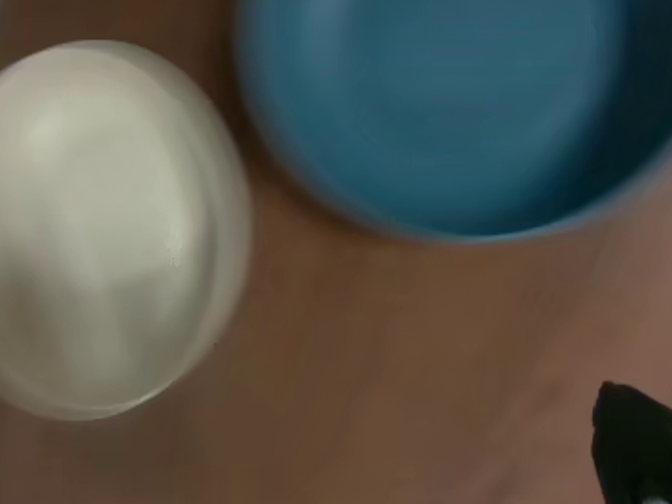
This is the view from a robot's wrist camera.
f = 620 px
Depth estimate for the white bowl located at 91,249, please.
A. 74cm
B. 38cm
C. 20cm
B
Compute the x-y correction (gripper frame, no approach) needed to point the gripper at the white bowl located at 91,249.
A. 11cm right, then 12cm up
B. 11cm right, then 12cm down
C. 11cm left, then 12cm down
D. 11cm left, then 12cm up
C
